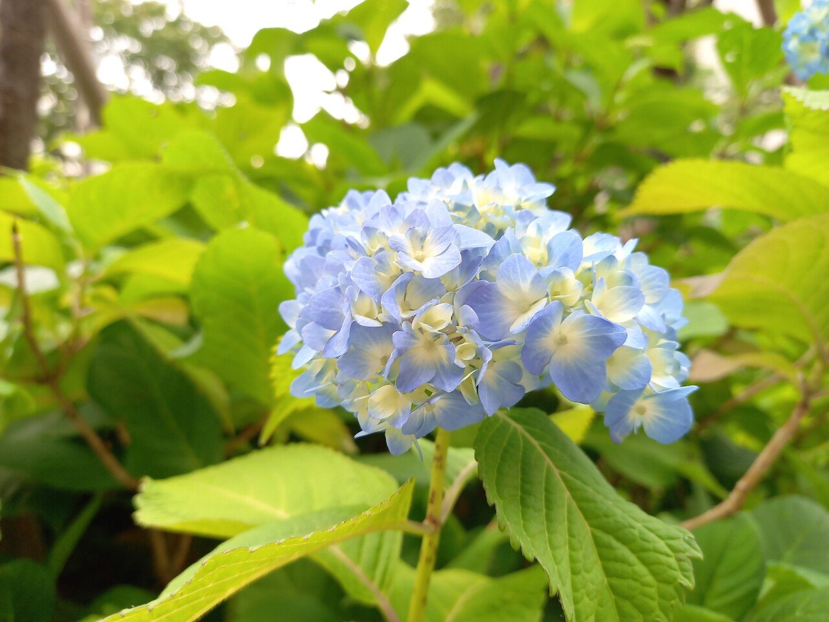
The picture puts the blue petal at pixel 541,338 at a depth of 23 cm.
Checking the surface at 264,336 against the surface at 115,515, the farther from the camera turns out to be the surface at 115,515.
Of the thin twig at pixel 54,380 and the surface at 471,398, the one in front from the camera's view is the surface at 471,398.
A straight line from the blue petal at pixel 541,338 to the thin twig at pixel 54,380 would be 28 cm long.
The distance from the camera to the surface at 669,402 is 25 cm.
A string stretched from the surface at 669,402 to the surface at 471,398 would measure 7 cm.
